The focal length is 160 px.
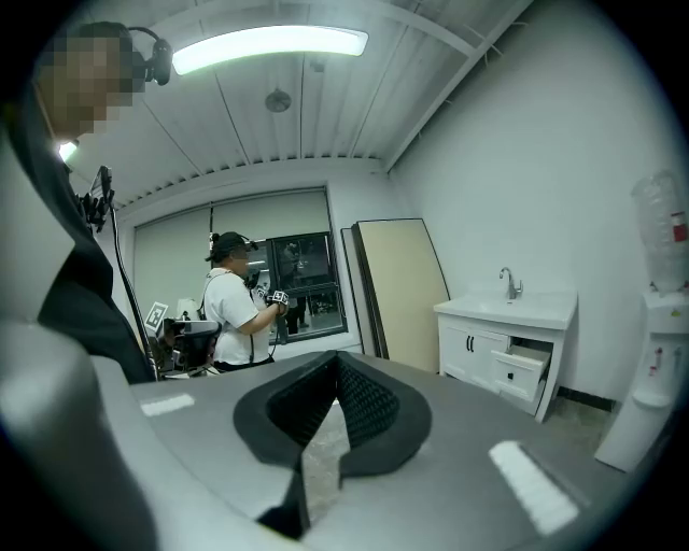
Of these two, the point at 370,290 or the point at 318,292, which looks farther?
the point at 318,292

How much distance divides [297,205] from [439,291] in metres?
2.317

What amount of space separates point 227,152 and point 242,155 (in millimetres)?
210

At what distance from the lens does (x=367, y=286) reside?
1893 millimetres

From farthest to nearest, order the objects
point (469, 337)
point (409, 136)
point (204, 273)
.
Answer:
point (204, 273) > point (409, 136) > point (469, 337)

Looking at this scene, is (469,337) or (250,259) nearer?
(469,337)

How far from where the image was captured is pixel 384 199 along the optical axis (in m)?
2.384

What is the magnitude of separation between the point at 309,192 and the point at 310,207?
27.2cm

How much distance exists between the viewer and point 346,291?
227.0 cm

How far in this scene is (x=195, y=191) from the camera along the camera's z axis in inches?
70.87

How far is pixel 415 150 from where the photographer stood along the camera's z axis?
5.970 ft

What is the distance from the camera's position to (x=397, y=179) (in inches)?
91.60

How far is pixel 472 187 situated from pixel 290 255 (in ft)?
7.809

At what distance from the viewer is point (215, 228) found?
2105mm

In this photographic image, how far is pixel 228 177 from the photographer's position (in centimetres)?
191.0

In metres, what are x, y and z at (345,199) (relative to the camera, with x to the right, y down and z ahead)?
(0.087, -1.070, 2.271)

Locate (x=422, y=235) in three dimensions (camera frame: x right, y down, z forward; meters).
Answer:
(1.067, -0.475, 1.918)

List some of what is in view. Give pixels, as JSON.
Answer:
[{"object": "cabinet", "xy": [484, 345]}, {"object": "open drawer", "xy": [522, 369]}]
